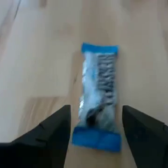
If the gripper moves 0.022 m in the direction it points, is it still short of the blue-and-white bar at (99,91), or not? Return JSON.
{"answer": false}
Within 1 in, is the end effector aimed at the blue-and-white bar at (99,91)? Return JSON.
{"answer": true}
